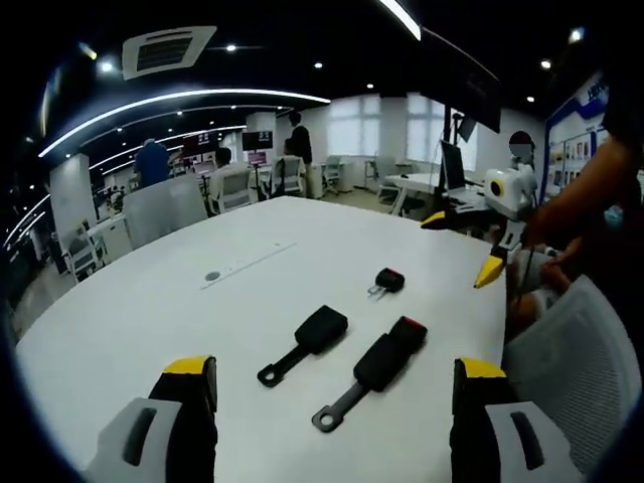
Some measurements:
camera range to the point at (342, 152) ... 4868 mm
the point at (264, 367) z distance from camera ... 253 mm
measured depth of the point at (427, 112) ... 3127 mm
the point at (311, 226) to the point at (324, 432) straight line ... 623 mm
the point at (208, 106) camera range ... 3366 mm
the point at (155, 335)/the point at (311, 226) farther from lens ... The point at (311, 226)
depth of the point at (324, 432) ... 177 mm
